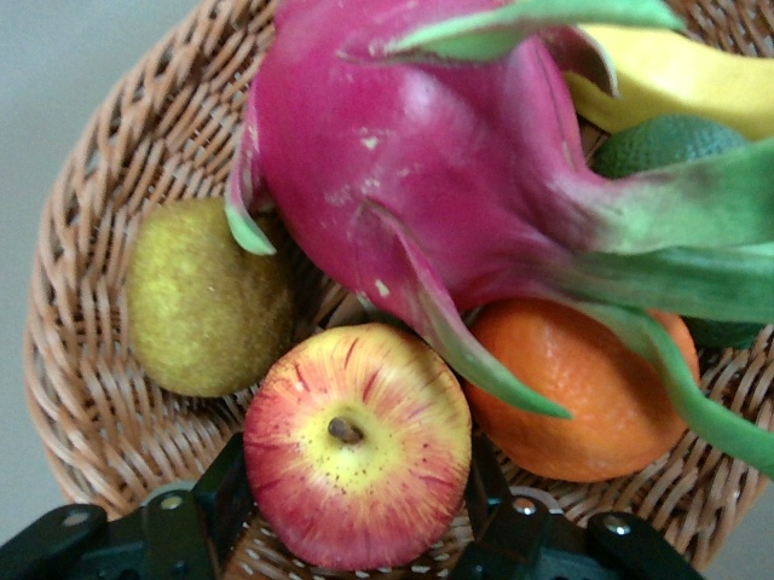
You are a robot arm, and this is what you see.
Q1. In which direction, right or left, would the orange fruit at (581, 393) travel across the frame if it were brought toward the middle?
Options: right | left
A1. left

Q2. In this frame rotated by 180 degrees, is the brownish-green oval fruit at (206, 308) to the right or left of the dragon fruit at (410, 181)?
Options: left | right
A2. right

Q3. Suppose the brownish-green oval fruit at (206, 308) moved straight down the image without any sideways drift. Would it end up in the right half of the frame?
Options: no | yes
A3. no

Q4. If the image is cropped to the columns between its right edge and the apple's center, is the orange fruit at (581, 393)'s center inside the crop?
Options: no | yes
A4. yes

